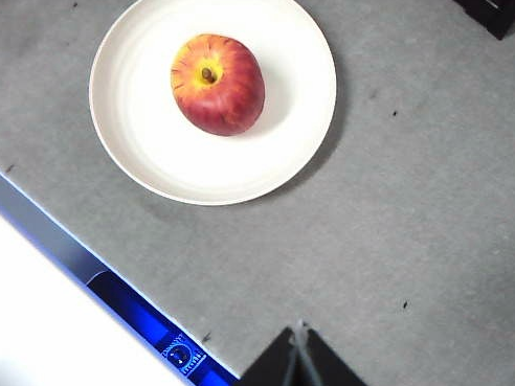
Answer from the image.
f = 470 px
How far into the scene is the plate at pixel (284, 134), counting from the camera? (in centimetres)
The camera is 39.9 centimetres from the plate at pixel (284, 134).
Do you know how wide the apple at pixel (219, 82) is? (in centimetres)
About 6.9 centimetres.
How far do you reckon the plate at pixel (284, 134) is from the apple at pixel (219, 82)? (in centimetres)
Looks like 7.5 centimetres.
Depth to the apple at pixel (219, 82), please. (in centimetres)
Its depth is about 34.5 centimetres.
